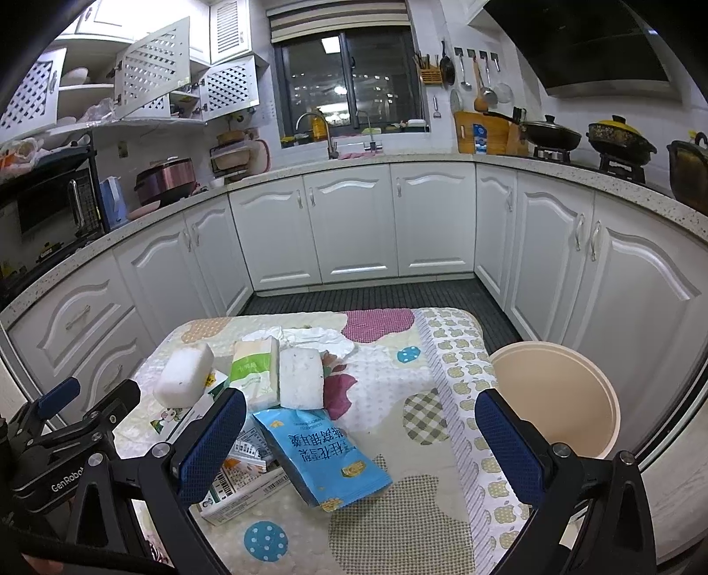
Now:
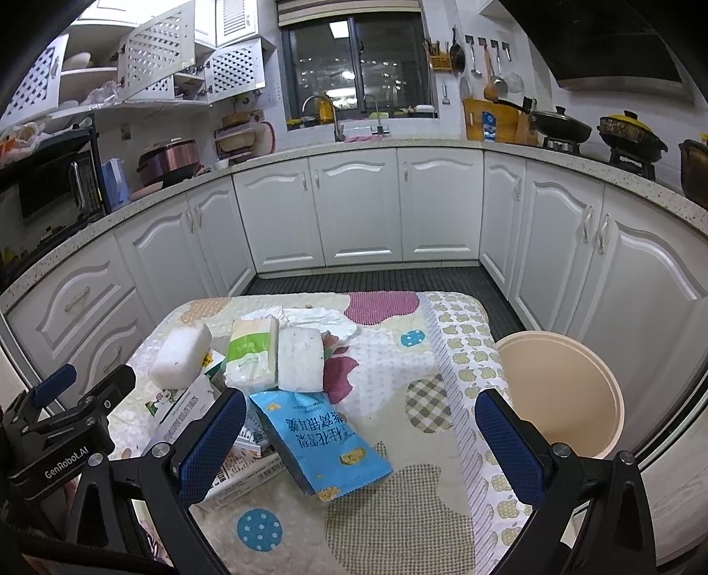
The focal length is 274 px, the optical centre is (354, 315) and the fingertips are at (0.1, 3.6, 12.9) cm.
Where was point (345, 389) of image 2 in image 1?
[345, 406]
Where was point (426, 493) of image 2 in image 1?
[425, 502]
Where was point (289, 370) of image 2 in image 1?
[290, 388]
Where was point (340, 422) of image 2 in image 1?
[340, 437]
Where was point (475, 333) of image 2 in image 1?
[469, 347]
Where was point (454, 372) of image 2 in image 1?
[449, 385]
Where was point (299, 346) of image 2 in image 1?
[299, 365]
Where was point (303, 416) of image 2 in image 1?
[305, 432]
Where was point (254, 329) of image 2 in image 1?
[255, 350]
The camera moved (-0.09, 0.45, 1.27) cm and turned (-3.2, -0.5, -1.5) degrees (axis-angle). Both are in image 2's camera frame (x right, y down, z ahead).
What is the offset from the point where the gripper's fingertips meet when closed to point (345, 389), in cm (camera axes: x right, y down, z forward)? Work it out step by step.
Same point in image 1: (345, 406)
Lens distortion: small
Without the rotation = (345, 406) rotated by (3.2, 0.5, 1.5) degrees = (345, 389)
Shift in x = 345 - 345 = 0 px, too small to triangulate
Estimated depth ≈ 29.6 cm
Right of the camera ≈ -1.0 cm
Down from the camera ≈ 8.3 cm
Offset = (right, down, depth) - fingertips = (-1.0, 8.3, 29.6) - (0.1, 3.6, 12.9) = (-1.1, 4.7, 16.7) cm
If I closed now, would that point be between the fingertips? no
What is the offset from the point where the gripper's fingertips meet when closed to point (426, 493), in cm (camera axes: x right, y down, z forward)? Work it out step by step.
Same point in image 1: (425, 502)
Lens distortion: too large to triangulate
Estimated depth ≈ 19.0 cm
Right of the camera ≈ 6.1 cm
Down from the camera ≈ 15.1 cm
Offset = (right, down, depth) - fingertips = (6.1, 15.1, 19.0) - (0.1, 3.6, 12.9) = (6.0, 11.5, 6.1) cm
If I closed now, would that point be between the fingertips? no
